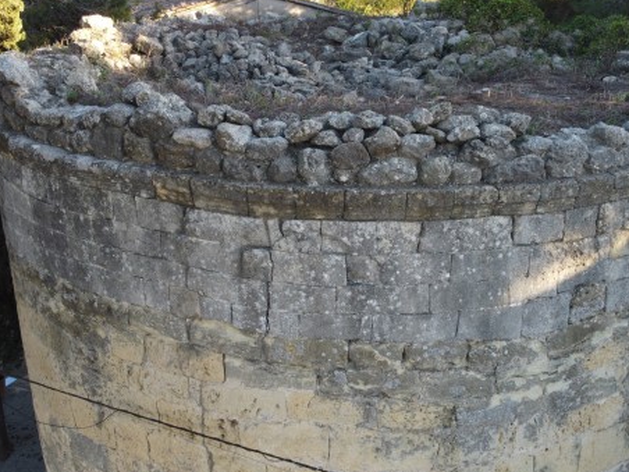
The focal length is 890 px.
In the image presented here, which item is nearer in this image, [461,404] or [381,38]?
[461,404]

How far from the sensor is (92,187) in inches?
217

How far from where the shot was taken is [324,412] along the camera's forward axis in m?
5.51

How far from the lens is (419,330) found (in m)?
5.24

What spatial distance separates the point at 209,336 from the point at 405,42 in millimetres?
4892

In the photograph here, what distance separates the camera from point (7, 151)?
19.9 ft

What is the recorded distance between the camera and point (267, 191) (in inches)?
197

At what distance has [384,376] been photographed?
5.35 m

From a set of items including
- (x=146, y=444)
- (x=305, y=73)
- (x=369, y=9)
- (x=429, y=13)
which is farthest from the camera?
(x=369, y=9)

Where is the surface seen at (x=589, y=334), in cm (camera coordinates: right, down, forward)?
(176, 63, 560)

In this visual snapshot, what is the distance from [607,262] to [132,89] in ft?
10.4

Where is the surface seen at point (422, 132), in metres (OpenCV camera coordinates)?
(0.64, -0.61, 5.24)

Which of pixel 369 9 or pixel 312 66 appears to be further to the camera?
pixel 369 9

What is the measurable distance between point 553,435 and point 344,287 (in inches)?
72.2

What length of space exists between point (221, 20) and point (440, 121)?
5.71 metres

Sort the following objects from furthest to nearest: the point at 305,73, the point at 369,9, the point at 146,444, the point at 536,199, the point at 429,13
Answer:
the point at 369,9 > the point at 429,13 > the point at 305,73 > the point at 146,444 > the point at 536,199

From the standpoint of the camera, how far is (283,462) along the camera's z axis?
18.7ft

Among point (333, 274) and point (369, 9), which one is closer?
point (333, 274)

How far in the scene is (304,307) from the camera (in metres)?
5.22

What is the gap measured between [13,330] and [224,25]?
13.7ft

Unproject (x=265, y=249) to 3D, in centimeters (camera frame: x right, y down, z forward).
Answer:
(-28, 8, 515)

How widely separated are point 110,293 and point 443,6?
5.87 m

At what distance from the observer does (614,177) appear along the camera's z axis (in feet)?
17.0
